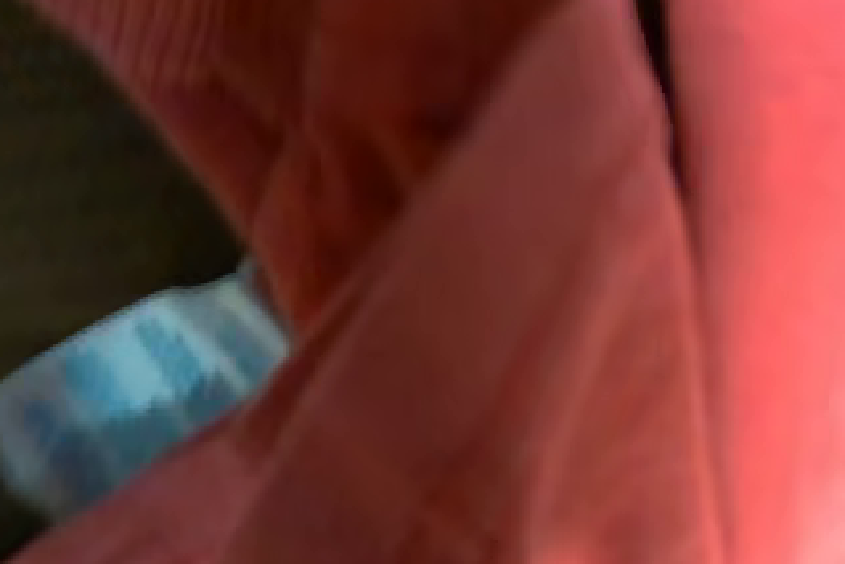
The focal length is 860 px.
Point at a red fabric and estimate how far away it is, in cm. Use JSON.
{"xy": [528, 422], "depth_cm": 9.5}
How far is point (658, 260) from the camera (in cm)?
9.6
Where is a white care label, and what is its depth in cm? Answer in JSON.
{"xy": [147, 374], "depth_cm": 9.6}
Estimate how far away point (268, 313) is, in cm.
9.4
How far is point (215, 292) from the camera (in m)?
0.094
